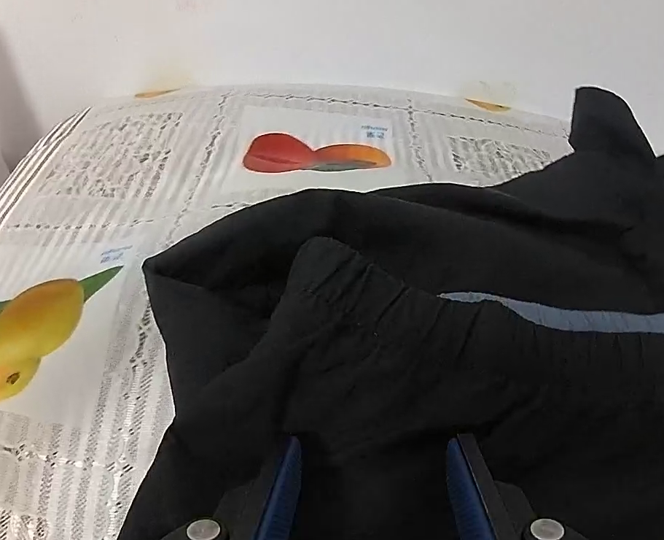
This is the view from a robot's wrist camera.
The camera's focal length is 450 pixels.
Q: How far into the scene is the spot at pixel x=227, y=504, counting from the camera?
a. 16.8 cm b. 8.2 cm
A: b. 8.2 cm
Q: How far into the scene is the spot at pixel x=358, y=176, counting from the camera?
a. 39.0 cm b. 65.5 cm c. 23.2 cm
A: c. 23.2 cm
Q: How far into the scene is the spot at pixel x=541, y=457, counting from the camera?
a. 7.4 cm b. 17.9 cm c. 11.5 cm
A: c. 11.5 cm
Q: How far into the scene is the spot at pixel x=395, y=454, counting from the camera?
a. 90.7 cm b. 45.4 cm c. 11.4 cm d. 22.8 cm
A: c. 11.4 cm
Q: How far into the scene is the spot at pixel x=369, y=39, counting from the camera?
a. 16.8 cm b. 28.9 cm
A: b. 28.9 cm
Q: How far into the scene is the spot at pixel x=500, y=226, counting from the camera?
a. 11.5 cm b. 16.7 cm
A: b. 16.7 cm
